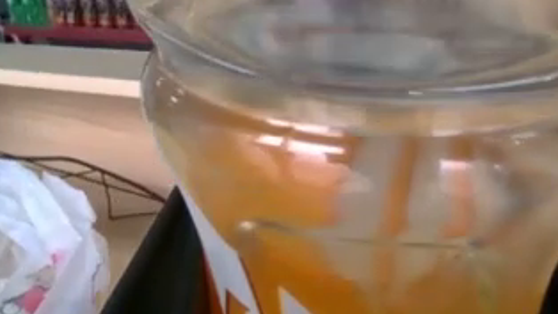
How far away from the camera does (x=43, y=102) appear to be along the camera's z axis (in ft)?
2.785

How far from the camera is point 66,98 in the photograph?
2.726ft

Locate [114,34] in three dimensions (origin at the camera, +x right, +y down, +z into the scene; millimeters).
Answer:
(-628, -466, 2267)

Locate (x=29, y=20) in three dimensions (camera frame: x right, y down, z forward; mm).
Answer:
(-964, -526, 2295)

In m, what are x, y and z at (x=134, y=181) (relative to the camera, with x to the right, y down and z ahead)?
(-0.201, 0.036, 0.810)

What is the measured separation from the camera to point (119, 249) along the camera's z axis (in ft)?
2.151

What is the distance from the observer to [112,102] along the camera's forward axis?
0.795 meters

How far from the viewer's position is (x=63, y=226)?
562mm

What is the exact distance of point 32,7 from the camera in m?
2.275

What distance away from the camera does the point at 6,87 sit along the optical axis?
870 mm

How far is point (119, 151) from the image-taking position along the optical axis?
822 millimetres

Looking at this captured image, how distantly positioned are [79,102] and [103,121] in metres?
0.046

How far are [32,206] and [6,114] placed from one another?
14.32 inches

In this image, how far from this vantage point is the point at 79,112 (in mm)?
829
